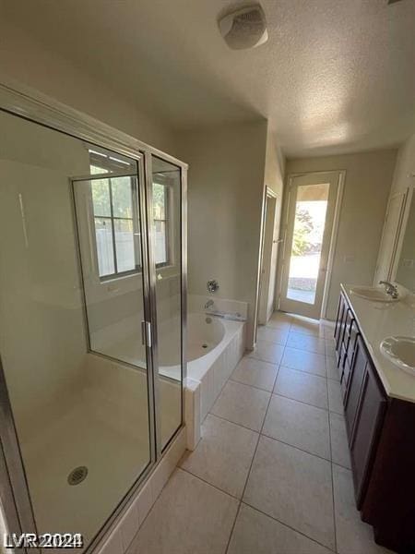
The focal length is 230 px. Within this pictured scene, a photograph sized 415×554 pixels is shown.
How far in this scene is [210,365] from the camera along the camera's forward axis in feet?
6.43

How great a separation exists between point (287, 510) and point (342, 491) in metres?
0.39

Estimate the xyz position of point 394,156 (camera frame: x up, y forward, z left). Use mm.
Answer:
(1667, 3133, -2587)

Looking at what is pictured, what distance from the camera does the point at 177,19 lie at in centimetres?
125

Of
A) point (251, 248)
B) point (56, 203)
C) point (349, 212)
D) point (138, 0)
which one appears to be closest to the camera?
point (138, 0)

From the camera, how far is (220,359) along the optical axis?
7.07ft

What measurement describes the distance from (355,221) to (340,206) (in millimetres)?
316

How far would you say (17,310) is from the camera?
59.3 inches

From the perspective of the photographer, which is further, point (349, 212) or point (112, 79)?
point (349, 212)

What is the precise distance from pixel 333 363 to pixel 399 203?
2056mm

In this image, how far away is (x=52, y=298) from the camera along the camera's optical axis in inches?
66.5

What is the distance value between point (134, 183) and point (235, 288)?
1863mm

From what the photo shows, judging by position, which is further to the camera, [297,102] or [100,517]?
[297,102]

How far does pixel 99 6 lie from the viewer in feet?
3.86

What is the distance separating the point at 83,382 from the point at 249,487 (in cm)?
146

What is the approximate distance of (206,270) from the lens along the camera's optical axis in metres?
2.97

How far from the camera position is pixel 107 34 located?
1366 mm

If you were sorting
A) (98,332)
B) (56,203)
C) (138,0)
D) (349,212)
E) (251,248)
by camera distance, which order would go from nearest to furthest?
1. (138,0)
2. (56,203)
3. (98,332)
4. (251,248)
5. (349,212)

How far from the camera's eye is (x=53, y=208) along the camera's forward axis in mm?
1620

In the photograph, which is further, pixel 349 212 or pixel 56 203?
pixel 349 212

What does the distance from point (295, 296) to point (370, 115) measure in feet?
8.91

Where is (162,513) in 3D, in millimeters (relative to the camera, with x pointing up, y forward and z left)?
(-1339, 1280, 253)

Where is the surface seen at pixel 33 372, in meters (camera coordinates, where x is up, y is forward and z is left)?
(-0.68, 1.62, 1.24)
